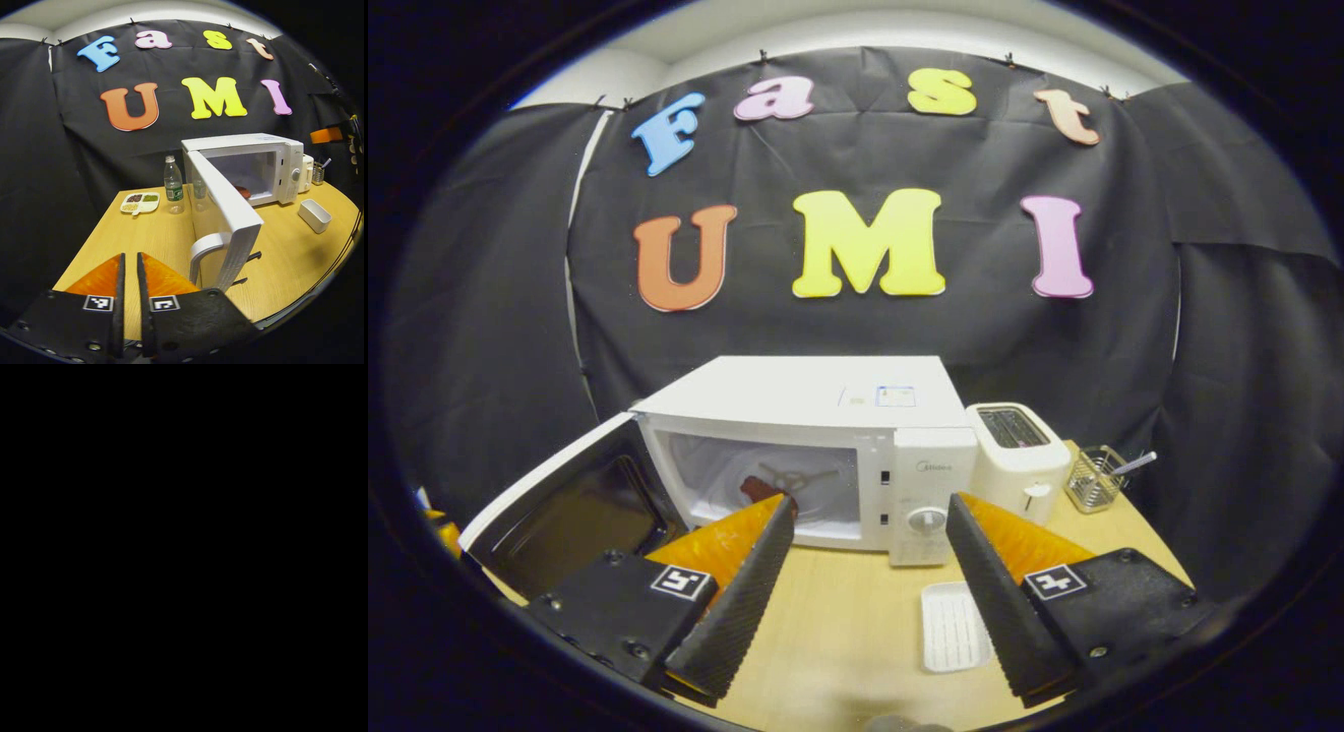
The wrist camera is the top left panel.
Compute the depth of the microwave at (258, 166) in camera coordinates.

Approximately 58.3 centimeters.

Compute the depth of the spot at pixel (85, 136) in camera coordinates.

Approximately 70.5 centimeters.

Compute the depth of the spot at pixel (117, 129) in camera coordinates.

Approximately 75.1 centimeters.

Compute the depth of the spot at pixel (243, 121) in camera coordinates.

Approximately 85.6 centimeters.

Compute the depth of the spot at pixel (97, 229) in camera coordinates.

Approximately 47.4 centimeters.

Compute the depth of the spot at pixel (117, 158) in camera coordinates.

Approximately 79.0 centimeters.

